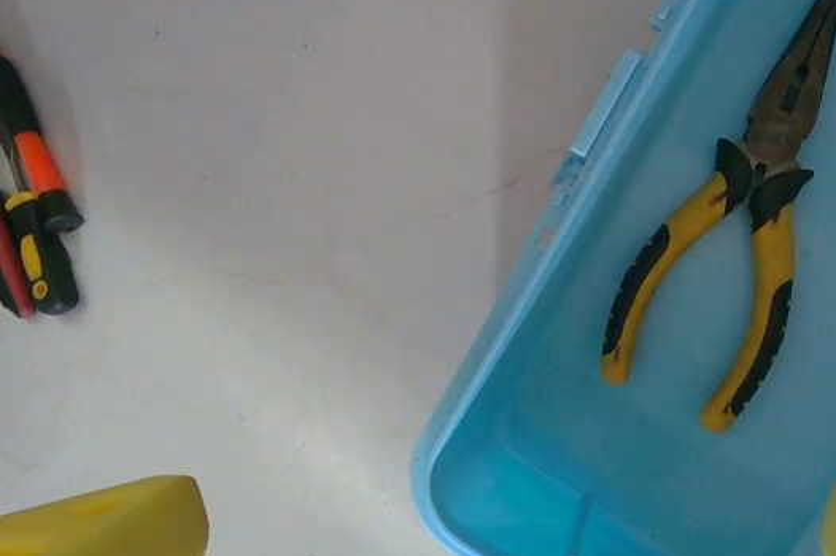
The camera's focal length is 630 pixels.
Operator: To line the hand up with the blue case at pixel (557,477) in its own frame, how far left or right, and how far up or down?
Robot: 1.8 cm right, then 10.4 cm down
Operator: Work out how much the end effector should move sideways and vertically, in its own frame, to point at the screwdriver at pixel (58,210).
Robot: 21.3 cm left, then 2.6 cm down
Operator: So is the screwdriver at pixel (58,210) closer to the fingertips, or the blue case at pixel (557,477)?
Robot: the blue case
